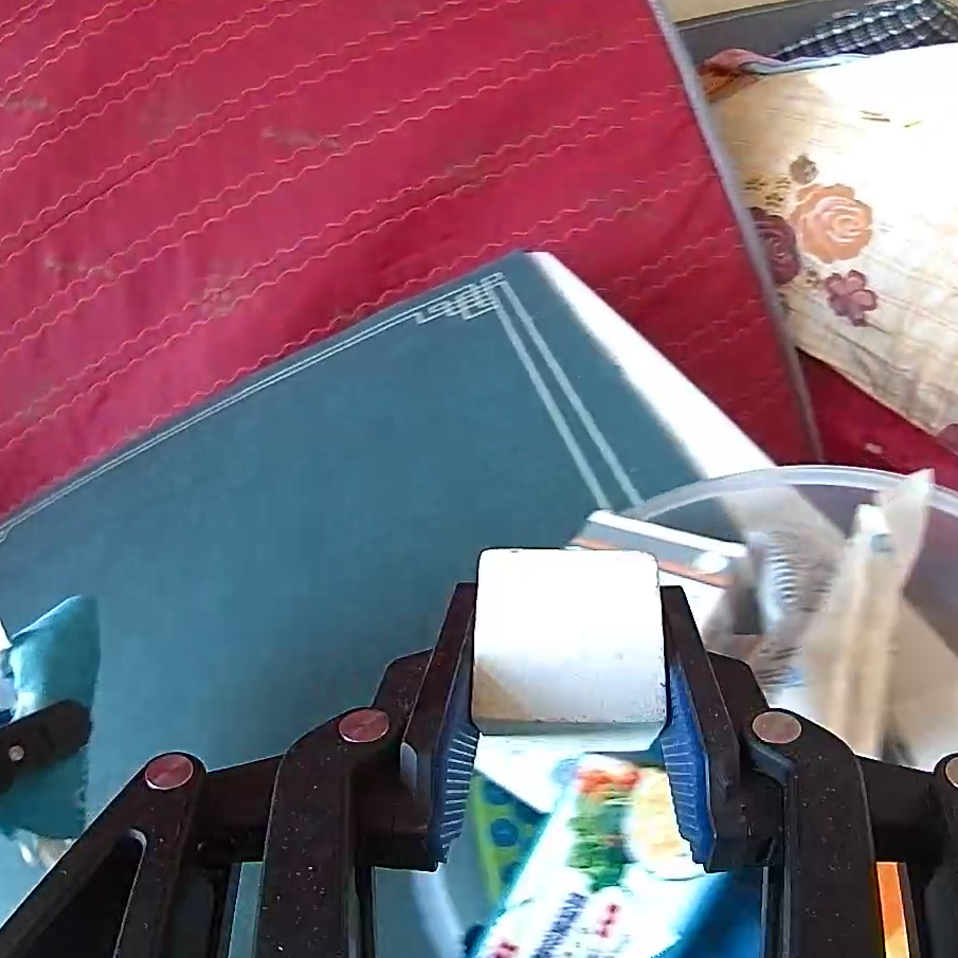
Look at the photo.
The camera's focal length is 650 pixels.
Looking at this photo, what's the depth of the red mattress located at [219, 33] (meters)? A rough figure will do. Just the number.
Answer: 0.59
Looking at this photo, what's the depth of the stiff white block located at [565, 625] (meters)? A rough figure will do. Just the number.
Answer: 0.10
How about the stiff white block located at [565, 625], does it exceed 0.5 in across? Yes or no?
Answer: Yes
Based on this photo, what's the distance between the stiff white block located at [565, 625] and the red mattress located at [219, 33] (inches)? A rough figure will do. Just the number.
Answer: 32
